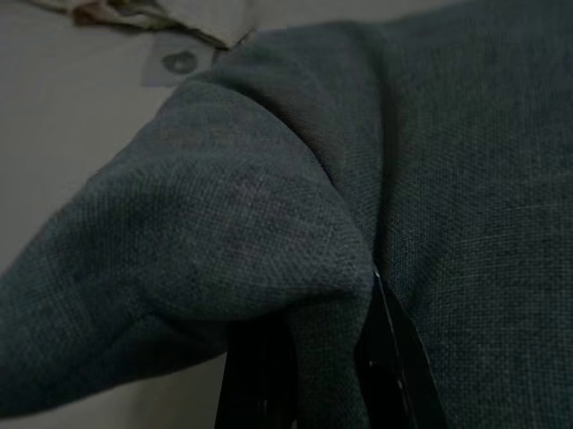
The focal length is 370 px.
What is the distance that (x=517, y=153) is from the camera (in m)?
0.092

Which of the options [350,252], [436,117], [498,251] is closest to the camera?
[350,252]

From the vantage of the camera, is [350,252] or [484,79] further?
[484,79]

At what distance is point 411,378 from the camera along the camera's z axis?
6.1 cm

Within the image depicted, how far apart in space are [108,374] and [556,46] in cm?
13.8

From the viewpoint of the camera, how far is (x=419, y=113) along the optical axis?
0.107 metres

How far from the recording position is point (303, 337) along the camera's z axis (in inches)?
2.55

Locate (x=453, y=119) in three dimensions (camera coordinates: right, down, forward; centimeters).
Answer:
(4.5, -2.6, 10.3)

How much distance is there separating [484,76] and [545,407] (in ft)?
0.280

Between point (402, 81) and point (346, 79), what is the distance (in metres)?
0.017

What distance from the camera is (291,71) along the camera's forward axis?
110 millimetres

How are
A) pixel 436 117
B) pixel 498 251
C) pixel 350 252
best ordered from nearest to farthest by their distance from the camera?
pixel 350 252
pixel 498 251
pixel 436 117

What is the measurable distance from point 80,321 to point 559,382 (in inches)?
3.30

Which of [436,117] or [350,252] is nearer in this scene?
[350,252]

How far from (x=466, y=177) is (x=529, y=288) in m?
0.031

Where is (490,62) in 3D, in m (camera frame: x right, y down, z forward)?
(0.058, -0.044, 0.108)

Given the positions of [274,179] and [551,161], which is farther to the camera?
[551,161]

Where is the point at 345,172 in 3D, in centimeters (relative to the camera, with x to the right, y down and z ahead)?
(1.4, -1.0, 9.5)

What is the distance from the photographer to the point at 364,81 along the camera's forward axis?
0.116 meters

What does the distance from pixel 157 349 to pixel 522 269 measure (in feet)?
0.249

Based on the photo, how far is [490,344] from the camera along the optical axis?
7.3 centimetres

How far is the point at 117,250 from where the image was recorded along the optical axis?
0.060m

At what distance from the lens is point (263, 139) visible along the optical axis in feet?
0.270
